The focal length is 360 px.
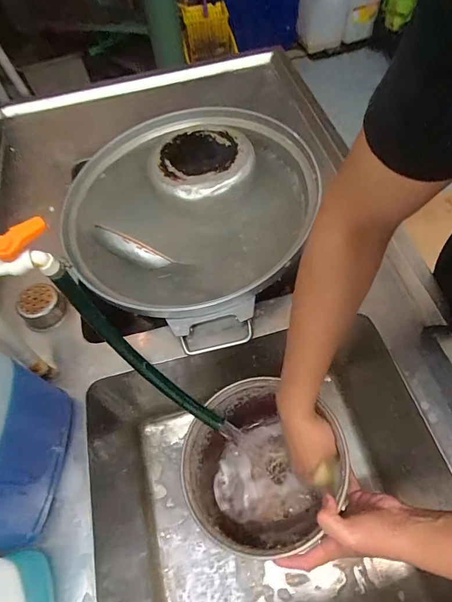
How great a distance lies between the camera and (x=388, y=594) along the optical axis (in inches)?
25.33

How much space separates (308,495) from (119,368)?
356mm

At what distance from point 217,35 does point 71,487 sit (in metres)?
2.101

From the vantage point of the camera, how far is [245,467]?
2.000 feet

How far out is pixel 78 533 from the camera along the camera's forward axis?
0.456m

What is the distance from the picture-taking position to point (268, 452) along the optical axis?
2.053 feet

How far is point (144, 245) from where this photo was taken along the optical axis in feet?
1.955

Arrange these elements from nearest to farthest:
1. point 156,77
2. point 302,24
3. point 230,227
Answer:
point 230,227 < point 156,77 < point 302,24

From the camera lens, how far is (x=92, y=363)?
56.1 cm

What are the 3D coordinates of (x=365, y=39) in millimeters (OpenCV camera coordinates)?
(894, -1679, 2292)

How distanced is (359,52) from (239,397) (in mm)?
2595

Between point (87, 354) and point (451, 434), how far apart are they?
532 mm

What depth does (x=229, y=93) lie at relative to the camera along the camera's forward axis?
1.015 metres

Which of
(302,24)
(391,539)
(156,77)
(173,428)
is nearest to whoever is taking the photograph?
(391,539)

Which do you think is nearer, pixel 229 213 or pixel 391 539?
pixel 391 539

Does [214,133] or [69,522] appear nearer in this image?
[69,522]

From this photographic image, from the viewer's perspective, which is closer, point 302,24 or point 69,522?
point 69,522

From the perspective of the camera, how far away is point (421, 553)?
1.265 feet

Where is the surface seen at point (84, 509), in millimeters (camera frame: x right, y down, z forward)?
(-182, 267, 468)

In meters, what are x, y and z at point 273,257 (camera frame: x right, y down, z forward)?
(0.080, -0.074, 0.605)

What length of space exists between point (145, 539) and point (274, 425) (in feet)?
1.054

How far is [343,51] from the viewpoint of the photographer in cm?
225.7

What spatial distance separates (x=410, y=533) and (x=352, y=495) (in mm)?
104
